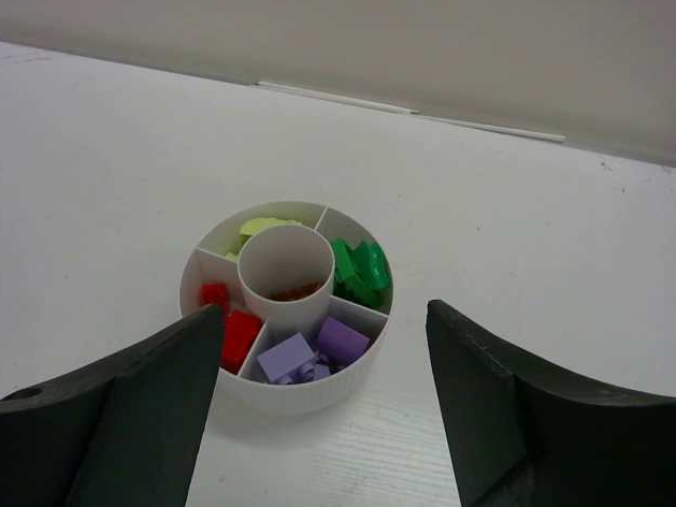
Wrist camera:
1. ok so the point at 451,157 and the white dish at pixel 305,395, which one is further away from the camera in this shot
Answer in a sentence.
Comparing how far the point at 451,157 and the white dish at pixel 305,395 are from the camera, the farther is the point at 451,157.
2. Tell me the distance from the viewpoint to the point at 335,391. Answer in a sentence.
The camera sees the point at 335,391 at a depth of 0.29 m.
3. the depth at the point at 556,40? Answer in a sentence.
Seen from the camera, the point at 556,40 lies at a depth of 0.47 m.
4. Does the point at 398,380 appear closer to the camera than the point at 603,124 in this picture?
yes
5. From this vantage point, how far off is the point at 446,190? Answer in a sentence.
From the viewpoint of this photo, the point at 446,190 is 0.48 m away.
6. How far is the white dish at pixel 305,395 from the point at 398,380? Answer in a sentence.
In the real scene, the white dish at pixel 305,395 and the point at 398,380 are separated by 0.11 m, point to point.
